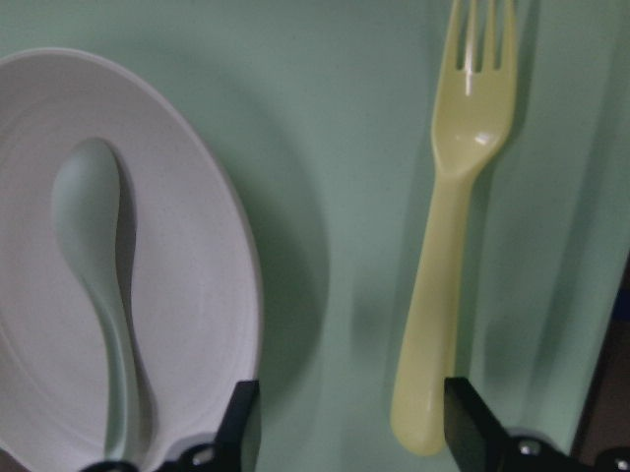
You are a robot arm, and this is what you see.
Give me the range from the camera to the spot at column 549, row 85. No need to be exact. 14cm
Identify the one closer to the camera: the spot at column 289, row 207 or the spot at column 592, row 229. the spot at column 592, row 229
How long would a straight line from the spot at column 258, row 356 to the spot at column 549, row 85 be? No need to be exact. 13cm
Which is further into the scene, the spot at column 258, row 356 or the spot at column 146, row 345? the spot at column 146, row 345
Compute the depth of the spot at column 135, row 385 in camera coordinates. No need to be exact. 21cm
